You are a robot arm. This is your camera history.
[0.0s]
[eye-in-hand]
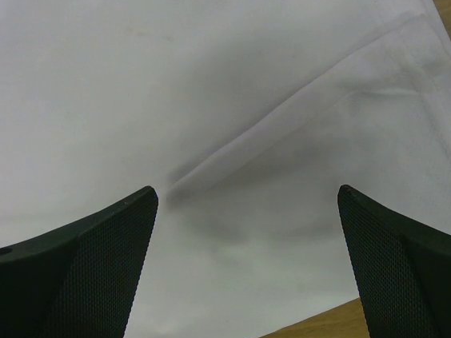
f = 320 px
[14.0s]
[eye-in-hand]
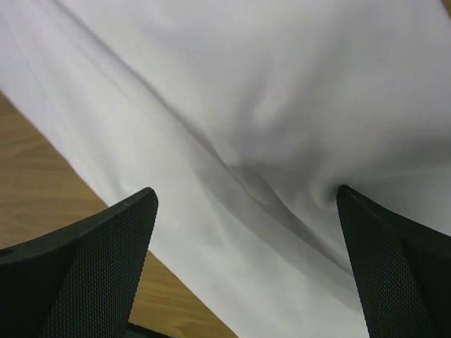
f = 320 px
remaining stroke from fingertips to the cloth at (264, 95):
3.6 cm
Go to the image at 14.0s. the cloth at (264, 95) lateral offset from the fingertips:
Right by 0.9 cm
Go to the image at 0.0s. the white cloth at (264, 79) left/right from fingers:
Right by 0.9 cm
